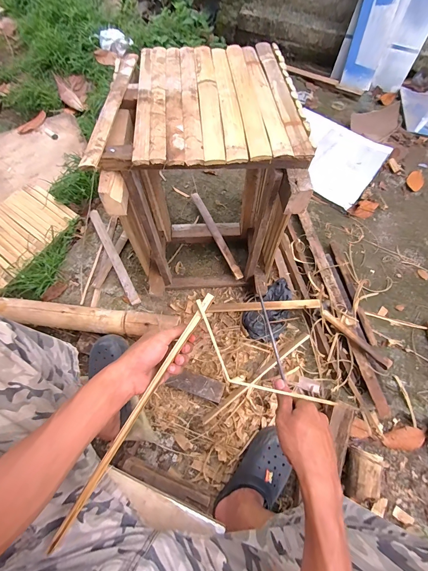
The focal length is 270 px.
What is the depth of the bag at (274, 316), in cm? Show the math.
Edges: (291, 292), (249, 337)
True size ≈ 18.7 cm
Size in the image = √((291 − 249)² + (337 − 292)²) = 62 px
Distance = focal length × true size ÷ size in the image = 270 × 18.7 ÷ 62 = 81.4 cm
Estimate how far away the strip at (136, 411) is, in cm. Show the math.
Edges: (210, 295), (47, 554)
True size ≈ 42.4 cm
Size in the image = √((210 − 47)² + (554 − 295)²) = 306 px
Distance = focal length × true size ÷ size in the image = 270 × 42.4 ÷ 306 = 37.4 cm
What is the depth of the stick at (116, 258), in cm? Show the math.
Edges: (91, 210), (136, 304)
True size ≈ 35.6 cm
Size in the image = √((136 − 91)² + (304 − 210)²) = 104 px
Distance = focal length × true size ÷ size in the image = 270 × 35.6 ÷ 104 = 92.4 cm
